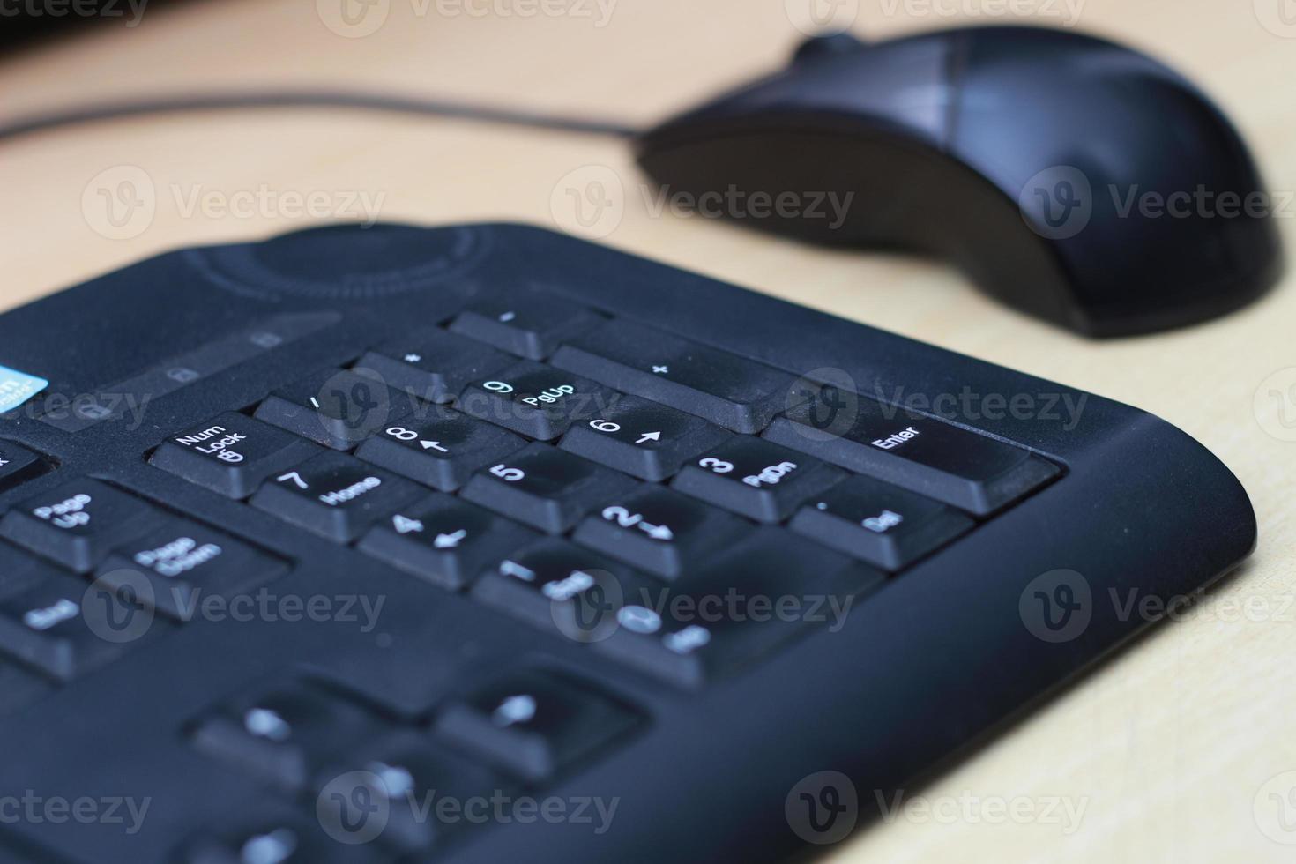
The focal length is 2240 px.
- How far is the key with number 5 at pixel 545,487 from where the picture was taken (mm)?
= 258
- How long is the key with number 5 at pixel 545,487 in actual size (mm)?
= 20
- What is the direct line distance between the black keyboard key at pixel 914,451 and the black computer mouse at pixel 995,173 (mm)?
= 81
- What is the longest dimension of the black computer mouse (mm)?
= 96
